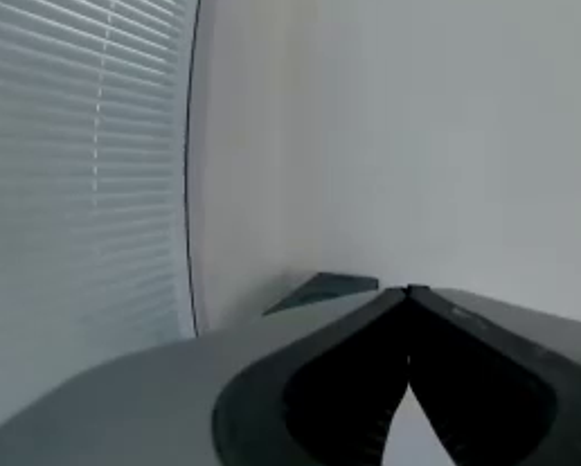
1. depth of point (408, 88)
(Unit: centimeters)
~58.7 cm
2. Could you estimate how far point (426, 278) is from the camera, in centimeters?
~66.2 cm
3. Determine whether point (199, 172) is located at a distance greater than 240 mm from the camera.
Yes
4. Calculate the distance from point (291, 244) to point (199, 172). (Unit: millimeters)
~293 mm
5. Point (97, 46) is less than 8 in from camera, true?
No
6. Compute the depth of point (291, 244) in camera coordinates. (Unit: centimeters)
~78.7 cm
